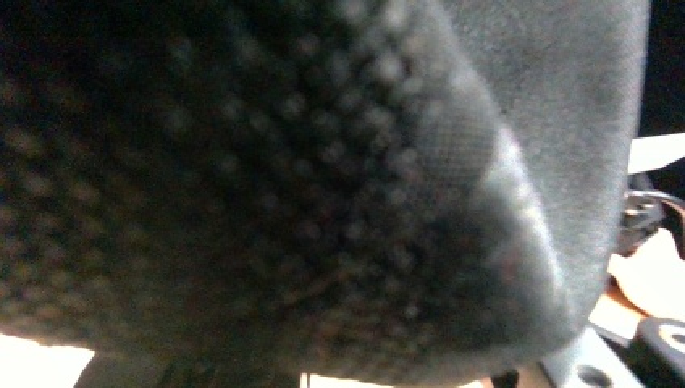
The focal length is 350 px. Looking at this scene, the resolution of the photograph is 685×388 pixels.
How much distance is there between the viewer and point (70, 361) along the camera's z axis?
0.215 meters

